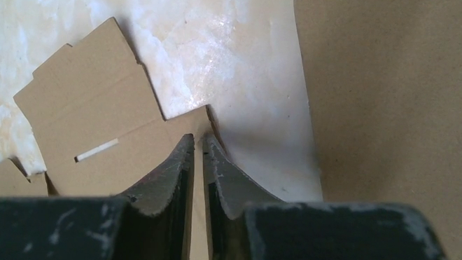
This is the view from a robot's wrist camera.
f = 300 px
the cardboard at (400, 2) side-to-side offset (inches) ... 2.9 right
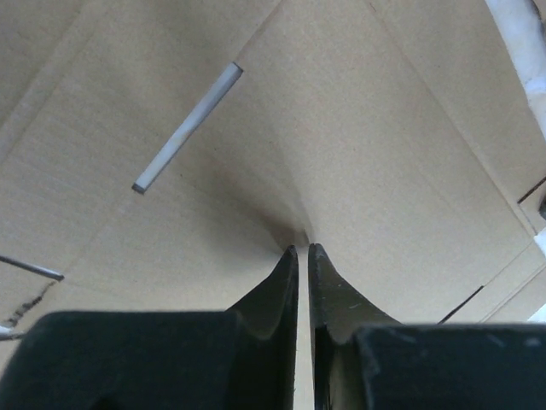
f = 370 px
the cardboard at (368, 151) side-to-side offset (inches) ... 0.9 right
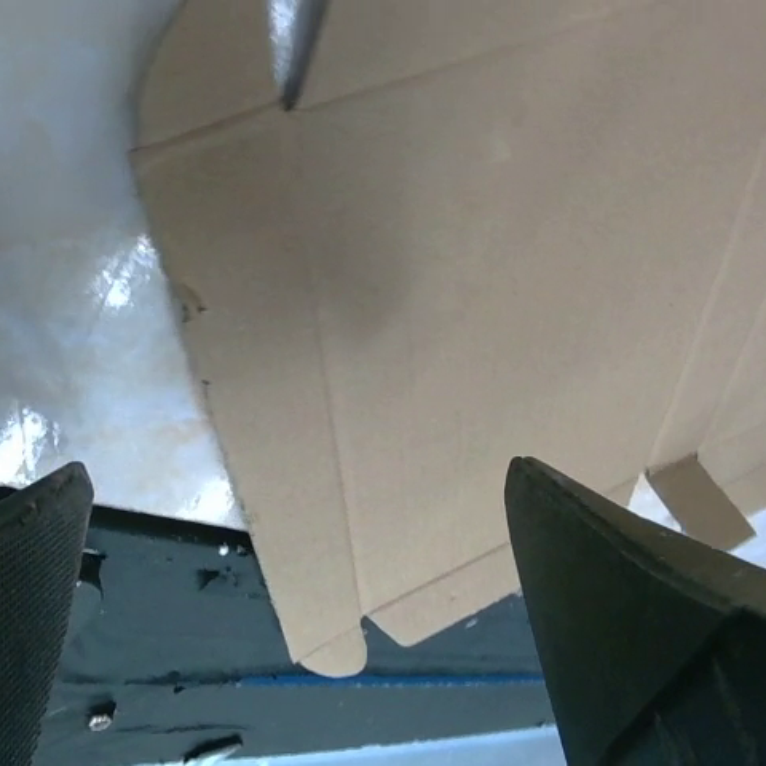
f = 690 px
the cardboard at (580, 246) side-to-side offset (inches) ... 2.9 right
